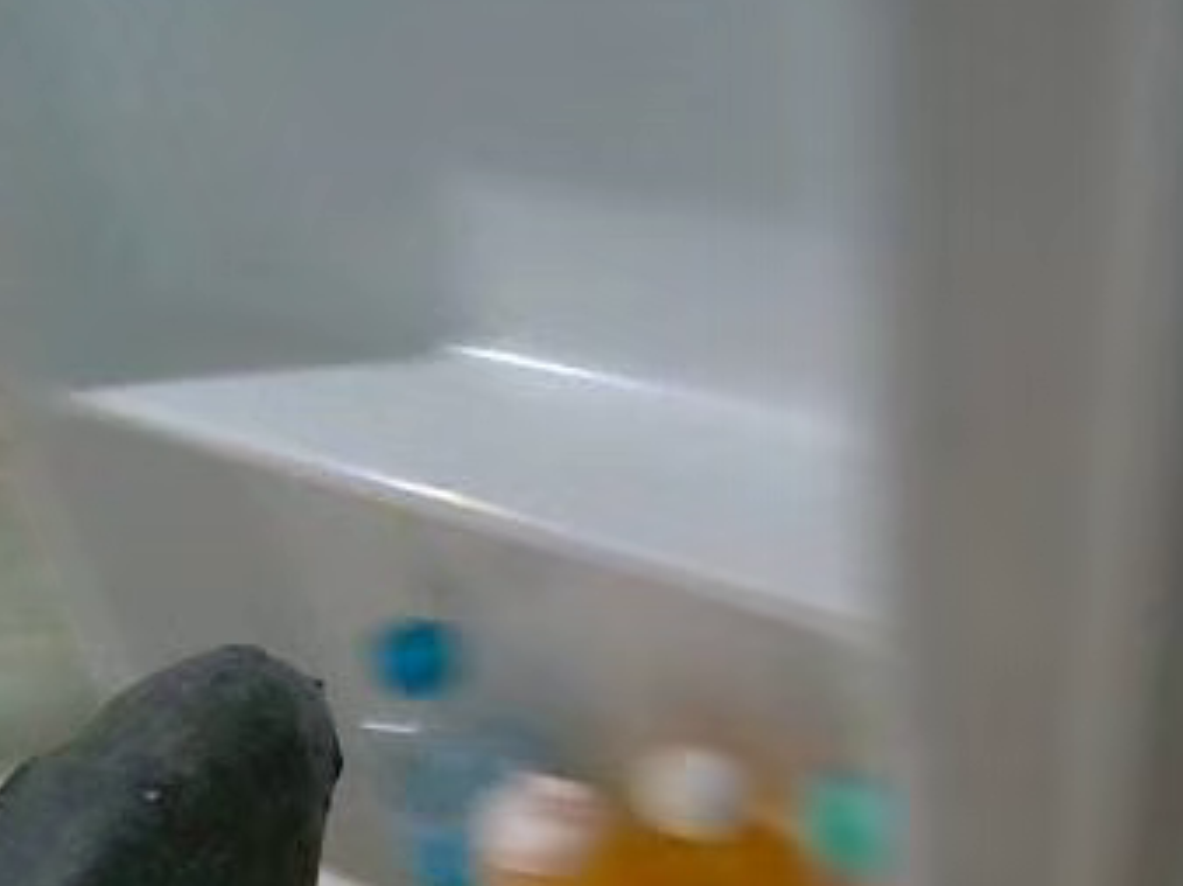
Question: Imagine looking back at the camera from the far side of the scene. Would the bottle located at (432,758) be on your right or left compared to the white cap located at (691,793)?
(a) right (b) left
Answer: a

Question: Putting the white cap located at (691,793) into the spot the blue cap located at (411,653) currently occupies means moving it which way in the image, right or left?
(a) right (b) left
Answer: b

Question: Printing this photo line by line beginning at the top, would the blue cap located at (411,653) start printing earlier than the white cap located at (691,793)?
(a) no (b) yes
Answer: b

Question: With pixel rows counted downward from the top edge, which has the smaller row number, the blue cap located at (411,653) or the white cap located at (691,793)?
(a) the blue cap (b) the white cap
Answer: a

